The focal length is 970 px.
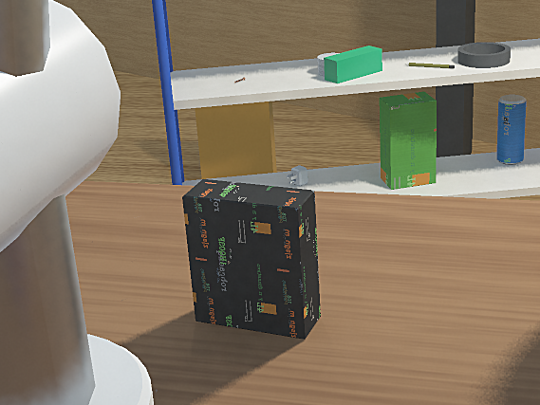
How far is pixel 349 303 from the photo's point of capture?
0.62m

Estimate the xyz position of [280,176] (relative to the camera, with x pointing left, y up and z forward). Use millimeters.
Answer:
(-21, 52, 1977)

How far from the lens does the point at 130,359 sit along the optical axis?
505 mm

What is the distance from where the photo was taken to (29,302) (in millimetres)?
424

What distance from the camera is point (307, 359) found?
559 mm

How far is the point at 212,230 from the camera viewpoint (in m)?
0.57

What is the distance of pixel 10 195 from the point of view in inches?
14.66

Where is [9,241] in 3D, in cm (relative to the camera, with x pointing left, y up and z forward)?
(10.9, -1.6, 39.9)

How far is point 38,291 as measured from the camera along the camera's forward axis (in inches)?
16.73

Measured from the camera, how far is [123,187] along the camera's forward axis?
0.82 metres
